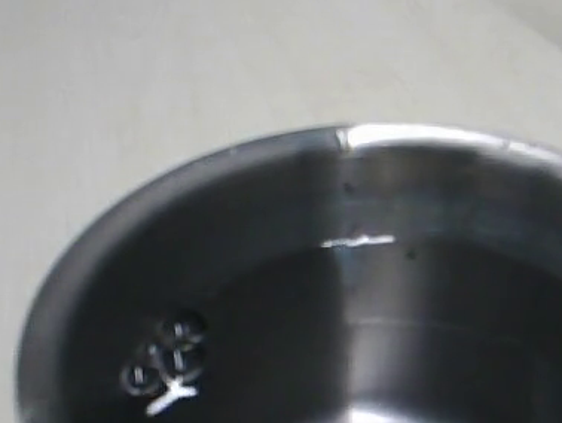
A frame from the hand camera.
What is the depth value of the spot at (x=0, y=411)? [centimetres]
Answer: 17.6 centimetres
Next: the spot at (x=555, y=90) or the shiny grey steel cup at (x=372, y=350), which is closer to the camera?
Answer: the shiny grey steel cup at (x=372, y=350)
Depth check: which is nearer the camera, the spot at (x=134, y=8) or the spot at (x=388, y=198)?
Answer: the spot at (x=388, y=198)
